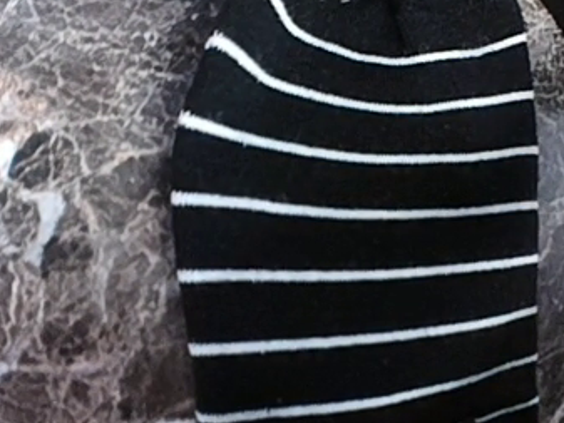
The scene depth at the surface at [179, 380] is 9 cm.
The scene depth at the surface at [215, 398] is 9 cm.
The scene depth at the surface at [265, 45] is 9 cm.
The scene depth at the surface at [372, 183] is 10 cm.
